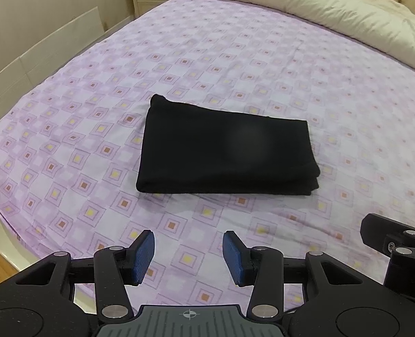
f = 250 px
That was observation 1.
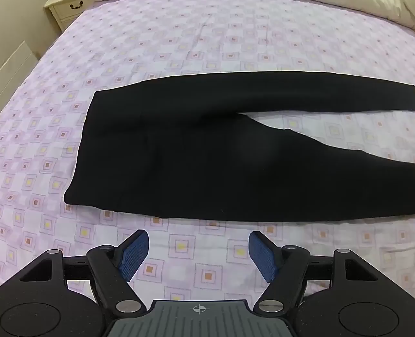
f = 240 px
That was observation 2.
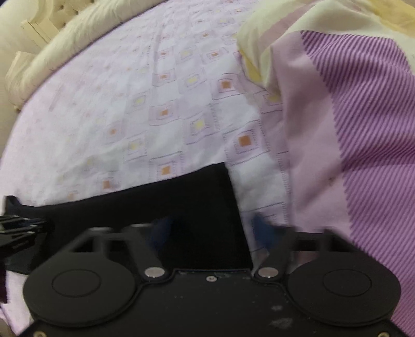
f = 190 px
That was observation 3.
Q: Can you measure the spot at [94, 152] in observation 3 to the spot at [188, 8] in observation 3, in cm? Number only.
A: 46.8
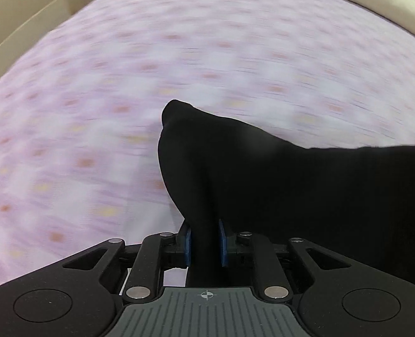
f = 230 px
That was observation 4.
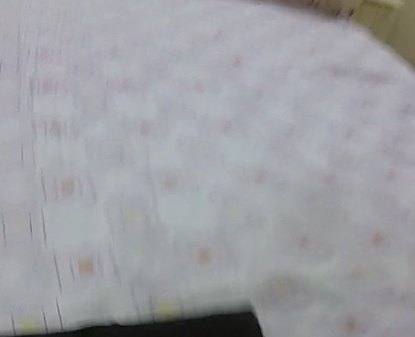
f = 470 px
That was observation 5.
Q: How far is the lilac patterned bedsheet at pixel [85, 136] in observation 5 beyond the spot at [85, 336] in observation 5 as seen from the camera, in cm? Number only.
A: 14.2
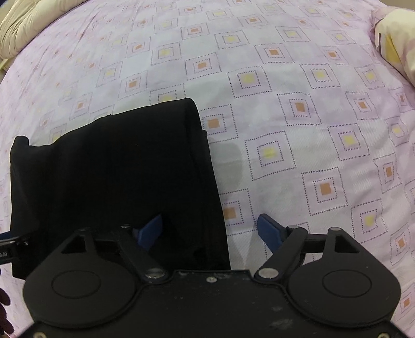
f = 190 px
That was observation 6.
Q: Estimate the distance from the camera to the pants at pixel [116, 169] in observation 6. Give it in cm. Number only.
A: 14.3
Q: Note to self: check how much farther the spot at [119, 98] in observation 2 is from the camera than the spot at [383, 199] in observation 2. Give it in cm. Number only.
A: 14.6
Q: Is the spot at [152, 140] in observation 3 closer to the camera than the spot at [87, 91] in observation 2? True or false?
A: True
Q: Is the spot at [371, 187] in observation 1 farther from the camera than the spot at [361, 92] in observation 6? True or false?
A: True
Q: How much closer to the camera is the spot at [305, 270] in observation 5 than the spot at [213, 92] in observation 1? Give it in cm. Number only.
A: 21.1
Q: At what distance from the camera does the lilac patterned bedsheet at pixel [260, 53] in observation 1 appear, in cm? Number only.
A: 62.9
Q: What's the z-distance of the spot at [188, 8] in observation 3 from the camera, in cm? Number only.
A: 39.0
